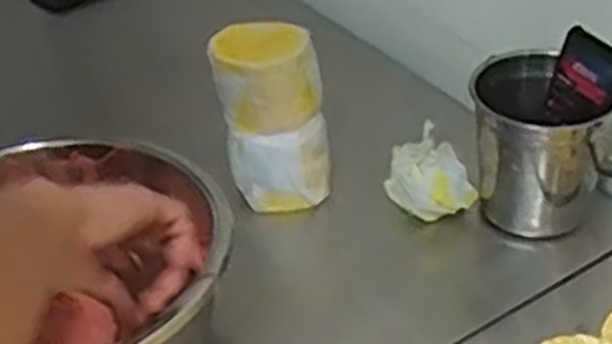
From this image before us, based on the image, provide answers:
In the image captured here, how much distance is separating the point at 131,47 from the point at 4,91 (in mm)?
222

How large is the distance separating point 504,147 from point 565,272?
0.416 feet

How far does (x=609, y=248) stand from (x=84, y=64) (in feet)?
3.61

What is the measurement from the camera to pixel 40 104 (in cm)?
164.8

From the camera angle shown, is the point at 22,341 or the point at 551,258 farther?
the point at 551,258

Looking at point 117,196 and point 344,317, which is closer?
point 117,196

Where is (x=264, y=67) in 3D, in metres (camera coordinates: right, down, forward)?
(-0.036, -0.093, 0.838)

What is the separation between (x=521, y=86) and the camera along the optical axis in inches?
32.97

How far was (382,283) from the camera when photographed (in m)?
0.84

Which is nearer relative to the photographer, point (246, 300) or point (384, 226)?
point (246, 300)

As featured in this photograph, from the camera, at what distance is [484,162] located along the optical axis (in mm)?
827

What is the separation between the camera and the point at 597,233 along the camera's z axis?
0.83 metres

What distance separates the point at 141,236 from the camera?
0.60m

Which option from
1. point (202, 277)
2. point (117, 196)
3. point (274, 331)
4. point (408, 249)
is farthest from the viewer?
point (408, 249)

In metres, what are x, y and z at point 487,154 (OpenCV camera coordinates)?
(0.166, -0.017, 0.824)

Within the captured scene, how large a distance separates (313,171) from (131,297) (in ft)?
1.01

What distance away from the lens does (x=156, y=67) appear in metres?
1.71

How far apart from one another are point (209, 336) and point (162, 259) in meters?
0.15

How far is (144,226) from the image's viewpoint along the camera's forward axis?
22.80 inches

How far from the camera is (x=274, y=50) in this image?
86.3 centimetres

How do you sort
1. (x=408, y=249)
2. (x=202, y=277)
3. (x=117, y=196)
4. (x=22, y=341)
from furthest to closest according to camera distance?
1. (x=408, y=249)
2. (x=202, y=277)
3. (x=117, y=196)
4. (x=22, y=341)

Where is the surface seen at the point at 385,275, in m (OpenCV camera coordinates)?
(0.074, 0.096, 0.846)

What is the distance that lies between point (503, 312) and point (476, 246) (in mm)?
101
